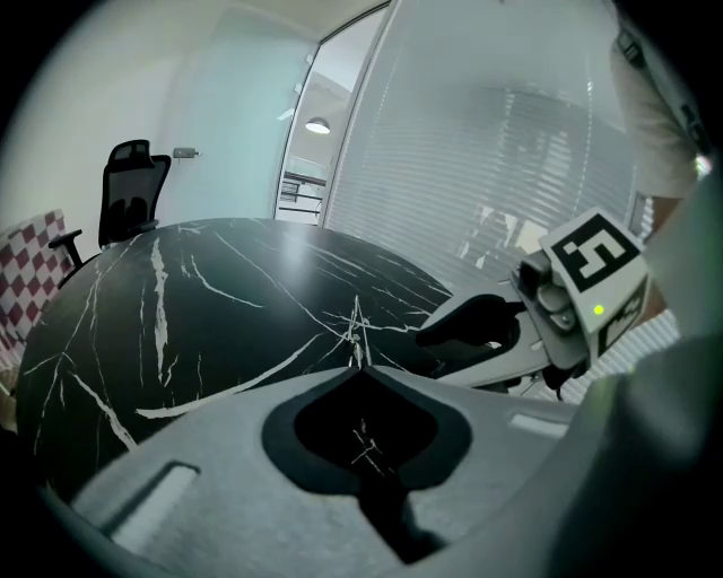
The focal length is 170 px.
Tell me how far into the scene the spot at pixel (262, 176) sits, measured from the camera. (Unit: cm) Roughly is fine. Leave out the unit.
123

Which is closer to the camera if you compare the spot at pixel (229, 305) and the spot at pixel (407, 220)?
spot at pixel (229, 305)

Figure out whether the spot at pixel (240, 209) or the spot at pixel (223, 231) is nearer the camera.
spot at pixel (223, 231)

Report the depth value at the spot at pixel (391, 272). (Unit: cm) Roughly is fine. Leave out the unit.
40

